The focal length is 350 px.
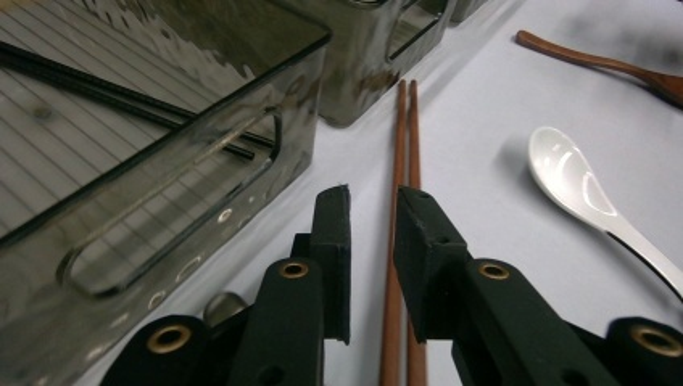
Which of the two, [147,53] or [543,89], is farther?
[543,89]

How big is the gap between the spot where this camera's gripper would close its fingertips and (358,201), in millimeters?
72

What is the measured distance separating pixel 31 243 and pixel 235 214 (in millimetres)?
79

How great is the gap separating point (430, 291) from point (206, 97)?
18.7 cm

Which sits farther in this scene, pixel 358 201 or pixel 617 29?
pixel 617 29

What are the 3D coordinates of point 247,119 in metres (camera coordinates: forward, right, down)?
(0.118, -0.032, -0.025)

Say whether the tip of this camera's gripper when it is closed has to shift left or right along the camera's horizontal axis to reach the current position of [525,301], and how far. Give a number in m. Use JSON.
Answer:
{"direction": "right", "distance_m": 0.023}

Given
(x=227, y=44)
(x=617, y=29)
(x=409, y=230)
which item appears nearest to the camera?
(x=409, y=230)

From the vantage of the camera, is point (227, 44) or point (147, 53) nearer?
point (227, 44)

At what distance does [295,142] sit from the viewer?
0.161 meters

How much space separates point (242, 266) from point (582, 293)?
0.166 metres

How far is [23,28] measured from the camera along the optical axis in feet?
0.736

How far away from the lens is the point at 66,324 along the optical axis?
0.327ft

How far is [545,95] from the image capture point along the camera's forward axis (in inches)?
10.60

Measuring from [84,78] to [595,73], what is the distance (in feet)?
1.252

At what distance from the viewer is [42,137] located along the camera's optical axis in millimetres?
178

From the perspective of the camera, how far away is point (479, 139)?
228 mm

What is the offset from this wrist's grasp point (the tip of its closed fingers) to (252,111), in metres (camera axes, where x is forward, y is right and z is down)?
(0.004, -0.040, -0.035)

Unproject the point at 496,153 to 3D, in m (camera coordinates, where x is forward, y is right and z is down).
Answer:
(0.223, 0.099, -0.025)

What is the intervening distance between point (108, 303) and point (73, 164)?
98mm

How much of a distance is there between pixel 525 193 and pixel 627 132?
0.401 feet

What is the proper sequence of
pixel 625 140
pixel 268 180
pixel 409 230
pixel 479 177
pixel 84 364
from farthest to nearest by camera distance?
pixel 625 140
pixel 479 177
pixel 268 180
pixel 84 364
pixel 409 230

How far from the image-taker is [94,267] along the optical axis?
144 millimetres

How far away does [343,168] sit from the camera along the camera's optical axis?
197 millimetres

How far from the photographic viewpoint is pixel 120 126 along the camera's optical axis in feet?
0.621

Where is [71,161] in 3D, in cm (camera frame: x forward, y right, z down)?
(17.2, -13.4, -1.6)

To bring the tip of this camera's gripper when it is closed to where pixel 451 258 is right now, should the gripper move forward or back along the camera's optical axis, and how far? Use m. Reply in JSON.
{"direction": "back", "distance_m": 0.040}
